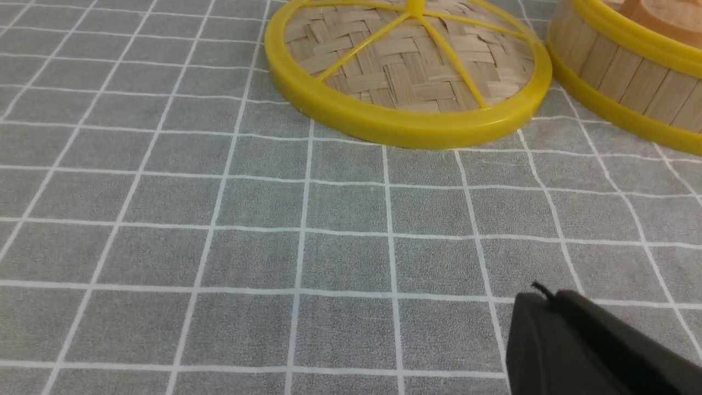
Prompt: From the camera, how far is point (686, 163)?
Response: 33.7 cm

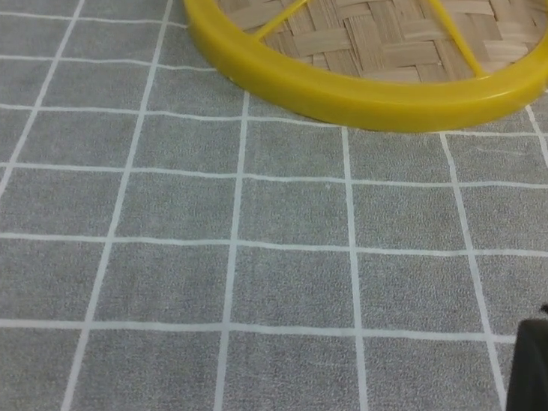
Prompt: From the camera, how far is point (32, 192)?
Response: 28.7 cm

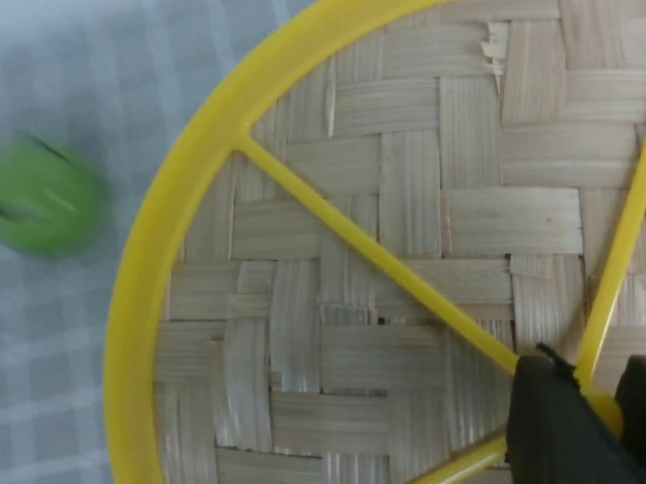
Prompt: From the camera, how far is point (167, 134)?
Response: 49.0 cm

